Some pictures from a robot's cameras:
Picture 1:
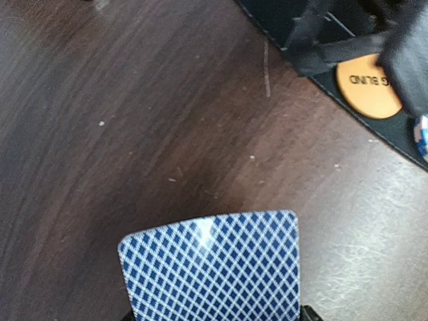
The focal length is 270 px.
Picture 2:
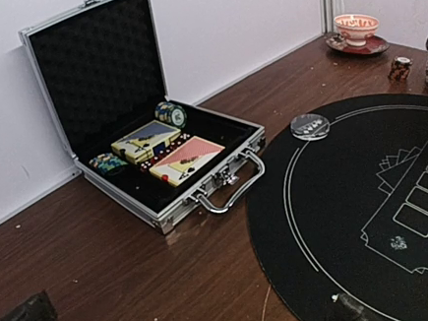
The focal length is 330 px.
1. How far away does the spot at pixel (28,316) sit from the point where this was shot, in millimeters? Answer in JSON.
{"estimate_mm": 75}
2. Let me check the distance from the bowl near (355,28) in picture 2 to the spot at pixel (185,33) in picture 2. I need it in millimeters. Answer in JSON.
{"estimate_mm": 400}
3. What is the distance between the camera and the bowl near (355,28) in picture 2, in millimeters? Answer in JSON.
{"estimate_mm": 681}
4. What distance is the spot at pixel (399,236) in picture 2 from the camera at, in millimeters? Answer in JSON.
{"estimate_mm": 311}
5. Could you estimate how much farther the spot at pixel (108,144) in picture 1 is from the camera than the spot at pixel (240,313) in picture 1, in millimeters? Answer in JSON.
{"estimate_mm": 68}
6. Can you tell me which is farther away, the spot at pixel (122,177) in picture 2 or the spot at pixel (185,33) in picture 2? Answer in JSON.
{"estimate": "spot at pixel (185,33) in picture 2"}
